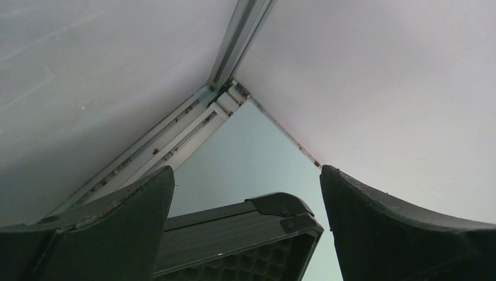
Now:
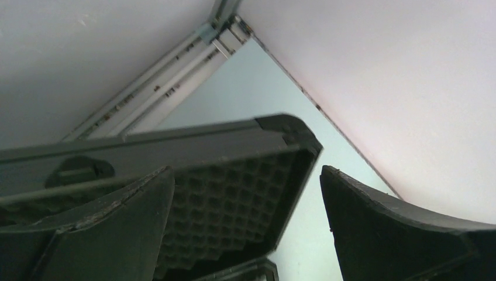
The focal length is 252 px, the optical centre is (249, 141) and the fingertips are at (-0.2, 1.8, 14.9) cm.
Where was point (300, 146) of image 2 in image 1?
[300, 231]
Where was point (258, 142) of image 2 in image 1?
[256, 232]
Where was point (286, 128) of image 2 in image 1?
[284, 212]
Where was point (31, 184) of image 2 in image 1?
out of view
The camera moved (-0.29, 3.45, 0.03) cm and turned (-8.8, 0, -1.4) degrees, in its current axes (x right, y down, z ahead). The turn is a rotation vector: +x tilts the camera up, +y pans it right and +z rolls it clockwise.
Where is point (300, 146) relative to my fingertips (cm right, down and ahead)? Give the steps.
Match in image 1: (300, 231)
Lens distortion: small
Corrected for the turn = (300, 231) rotated by (8.8, 0, 1.4) degrees = (296, 190)
Shift in y = 190 - 146 = 44 px
Pixels from centre = 190 - 141 = 49 px
Depth = (focal length * move down - pixels from centre * move ahead) / shift = (252 * 3.45 - 49 * 0.03) / 44 = (869.4 - 1.47) / 44 = 867.93 / 44 = 19.7 cm
Right of the camera = (x - centre x) * depth / focal length = (300 - 249) * 19.7 / 252 = 4.0 cm
Down from the camera = (y - centre y) * depth / focal length = (146 - 141) * 19.7 / 252 = 0.4 cm
From the fingertips = (right, down, depth) - fingertips = (4.0, 0.4, 19.7) - (-0.2, 1.8, 14.9) = (4.2, -1.4, 4.8) cm
Between the fingers? no
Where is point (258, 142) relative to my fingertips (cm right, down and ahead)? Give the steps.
Match in image 1: (256, 232)
Lens distortion: small
Corrected for the turn = (256, 232) rotated by (8.8, 0, 1.4) degrees = (254, 190)
Shift in y = 190 - 142 = 48 px
Pixels from centre = 190 - 141 = 49 px
Depth = (focal length * move down - pixels from centre * move ahead) / shift = (252 * 3.45 - 49 * 0.03) / 48 = (869.4 - 1.47) / 48 = 867.93 / 48 = 18.1 cm
Right of the camera = (x - centre x) * depth / focal length = (258 - 249) * 18.1 / 252 = 0.6 cm
Down from the camera = (y - centre y) * depth / focal length = (142 - 141) * 18.1 / 252 = 0.1 cm
From the fingertips = (right, down, depth) - fingertips = (0.6, 0.1, 18.1) - (-0.2, 1.8, 14.9) = (0.8, -1.7, 3.2) cm
Between the fingers? no
